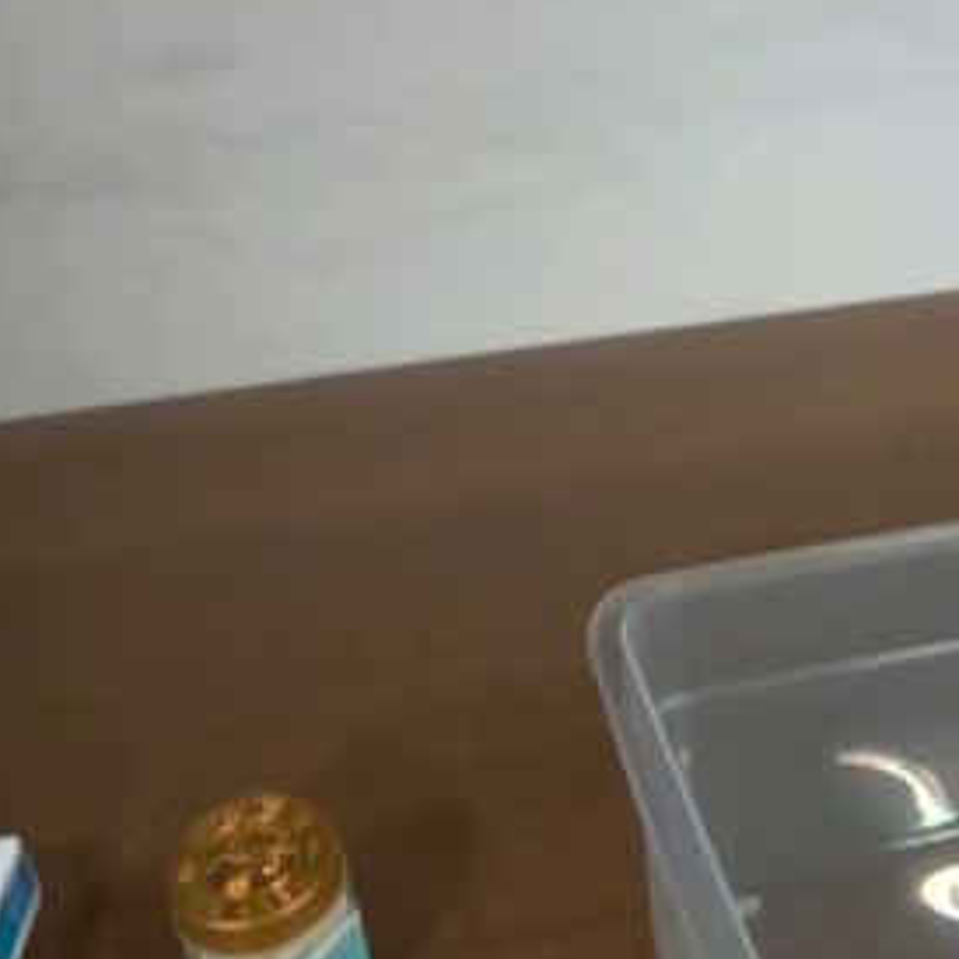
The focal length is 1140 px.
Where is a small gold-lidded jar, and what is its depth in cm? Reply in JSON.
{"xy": [267, 915], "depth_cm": 24.6}
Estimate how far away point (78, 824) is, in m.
0.340
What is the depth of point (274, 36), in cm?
53.9
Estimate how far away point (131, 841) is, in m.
0.333
